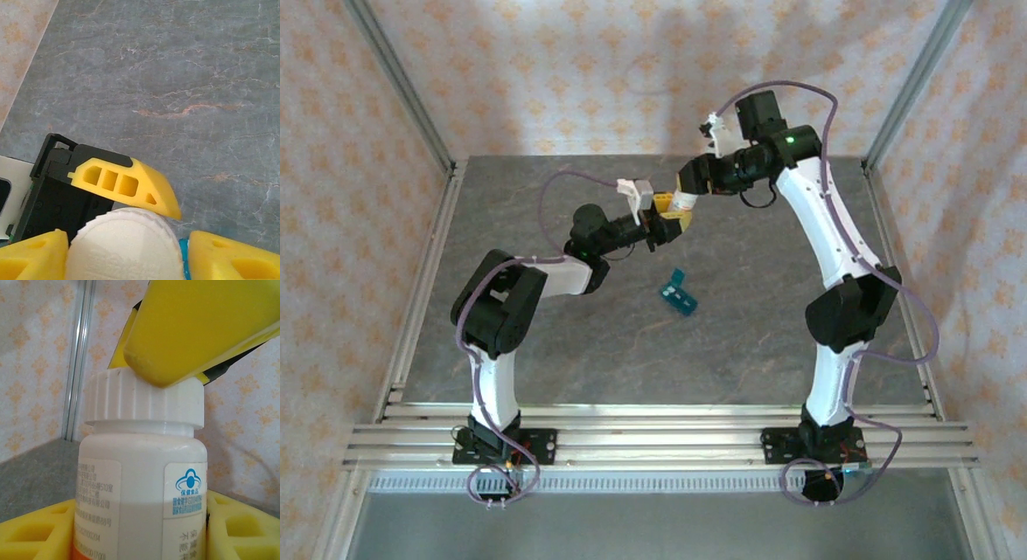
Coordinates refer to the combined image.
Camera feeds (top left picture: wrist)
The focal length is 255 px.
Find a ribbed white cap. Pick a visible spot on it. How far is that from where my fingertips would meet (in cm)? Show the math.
Where the fingertips would meet: pixel (129, 242), depth ~ 9.3 cm
Ribbed white cap: pixel (124, 260), depth ~ 8.4 cm
Forward = object depth - fingertip depth = 8.4 - 9.3 = -0.9 cm
Right of the fingertips ~ -0.2 cm
Down from the fingertips ~ 0.2 cm
Straight-line distance = sqrt(forward**2 + right**2 + down**2) = sqrt((-0.9)**2 + (-0.2)**2 + 0.2**2) = 0.9 cm
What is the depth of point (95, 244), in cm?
8.7
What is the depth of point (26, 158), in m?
0.588
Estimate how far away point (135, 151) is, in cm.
43.2
